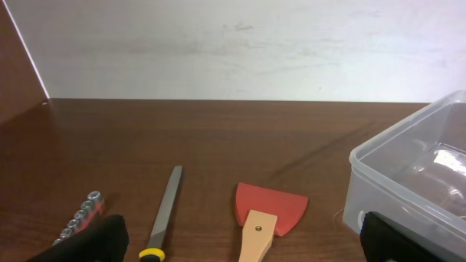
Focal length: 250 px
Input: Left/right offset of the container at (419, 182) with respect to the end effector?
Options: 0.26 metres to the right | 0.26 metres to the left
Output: 0.26 metres to the right
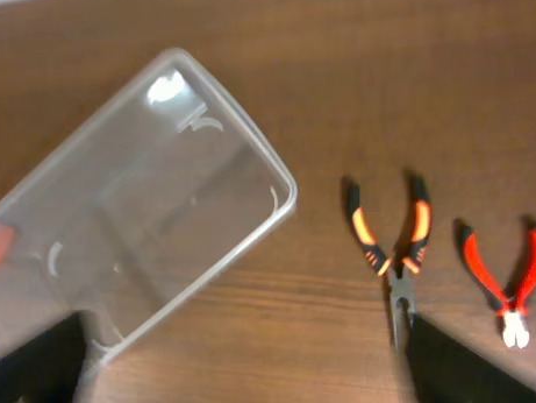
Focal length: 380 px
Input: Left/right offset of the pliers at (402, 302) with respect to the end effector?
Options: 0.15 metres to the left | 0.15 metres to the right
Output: 0.15 metres to the right
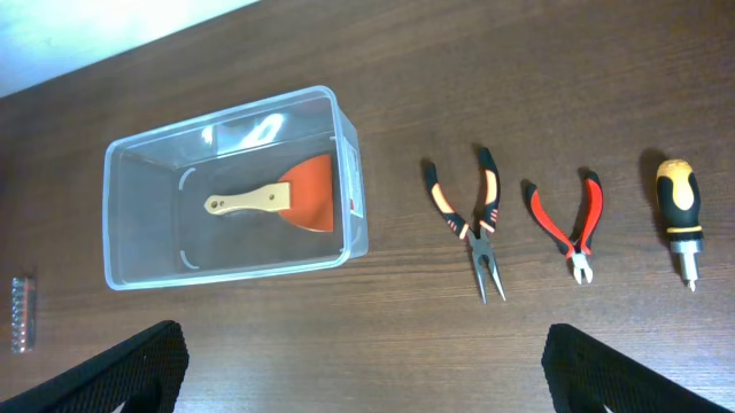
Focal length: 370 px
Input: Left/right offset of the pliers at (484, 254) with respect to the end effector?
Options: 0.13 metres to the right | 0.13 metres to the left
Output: 0.13 metres to the right
